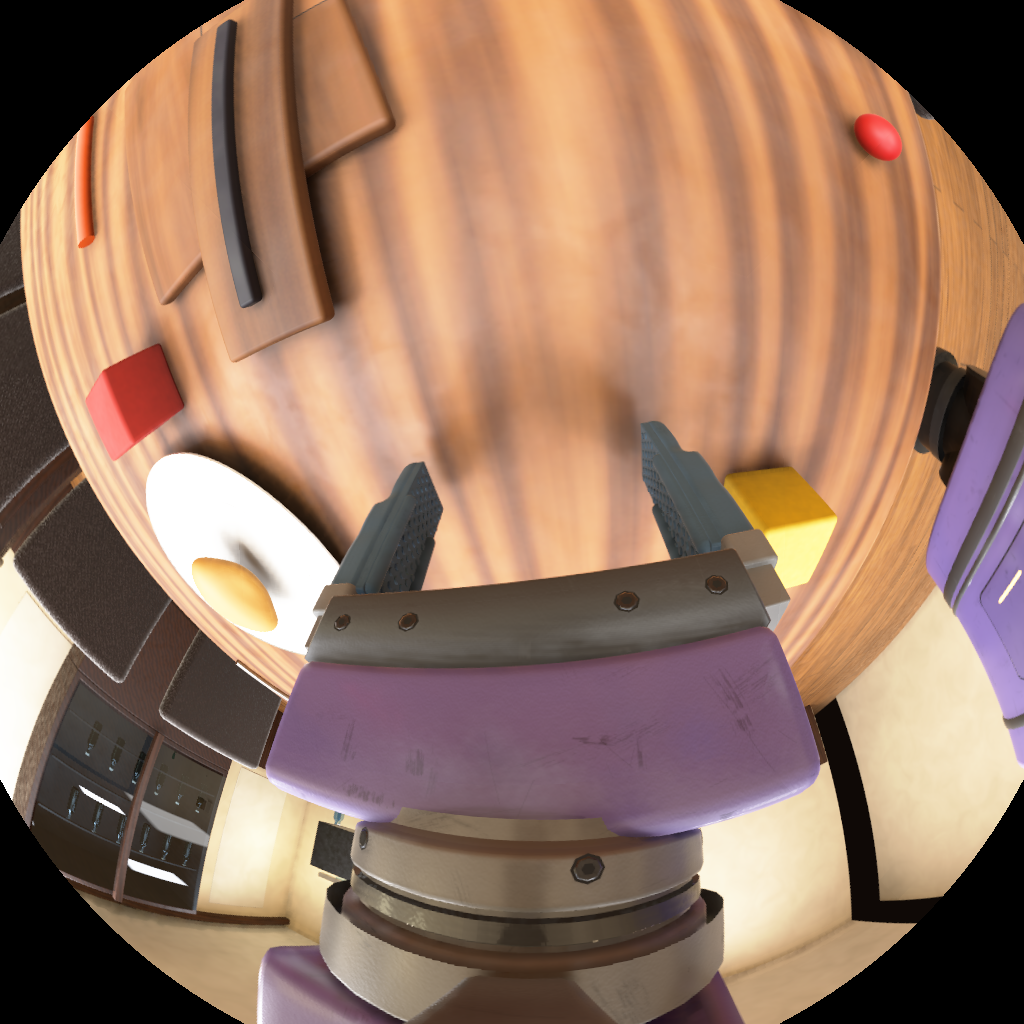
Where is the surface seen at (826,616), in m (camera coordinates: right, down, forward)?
(0.339, 0.113, 0.254)

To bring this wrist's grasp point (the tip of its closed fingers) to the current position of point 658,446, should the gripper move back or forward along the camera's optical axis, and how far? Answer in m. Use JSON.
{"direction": "back", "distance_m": 0.035}

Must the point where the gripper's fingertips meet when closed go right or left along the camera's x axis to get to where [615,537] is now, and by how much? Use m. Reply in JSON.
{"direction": "right", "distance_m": 0.050}

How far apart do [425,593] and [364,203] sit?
0.152 m

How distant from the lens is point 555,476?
0.173 metres

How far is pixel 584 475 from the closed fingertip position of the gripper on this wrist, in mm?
33

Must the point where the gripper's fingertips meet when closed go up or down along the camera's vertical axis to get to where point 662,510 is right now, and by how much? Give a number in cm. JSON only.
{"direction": "down", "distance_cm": 1.9}

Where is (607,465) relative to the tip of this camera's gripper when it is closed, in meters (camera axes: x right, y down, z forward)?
(0.037, -0.004, 0.015)

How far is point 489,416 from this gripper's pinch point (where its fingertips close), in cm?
3.2

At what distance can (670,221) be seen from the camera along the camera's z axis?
95 mm

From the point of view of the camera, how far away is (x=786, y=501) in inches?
5.33

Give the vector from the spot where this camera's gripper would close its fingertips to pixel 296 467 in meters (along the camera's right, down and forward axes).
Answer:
(-0.136, -0.006, 0.023)

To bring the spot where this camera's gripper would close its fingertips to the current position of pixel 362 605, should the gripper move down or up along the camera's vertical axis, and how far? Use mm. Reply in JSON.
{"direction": "down", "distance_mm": 41}

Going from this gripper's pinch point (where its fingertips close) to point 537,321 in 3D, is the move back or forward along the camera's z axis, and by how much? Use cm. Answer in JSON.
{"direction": "back", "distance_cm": 2.5}

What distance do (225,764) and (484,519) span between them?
3710mm

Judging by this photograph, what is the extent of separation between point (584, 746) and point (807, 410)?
0.653 ft

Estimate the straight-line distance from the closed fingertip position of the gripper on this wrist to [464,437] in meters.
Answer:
0.038

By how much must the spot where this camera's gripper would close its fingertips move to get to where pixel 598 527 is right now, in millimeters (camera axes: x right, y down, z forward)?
(39, 28, 40)

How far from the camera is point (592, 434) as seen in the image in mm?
158

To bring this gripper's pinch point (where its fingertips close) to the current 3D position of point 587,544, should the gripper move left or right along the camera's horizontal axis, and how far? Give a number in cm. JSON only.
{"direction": "right", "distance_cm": 3.4}
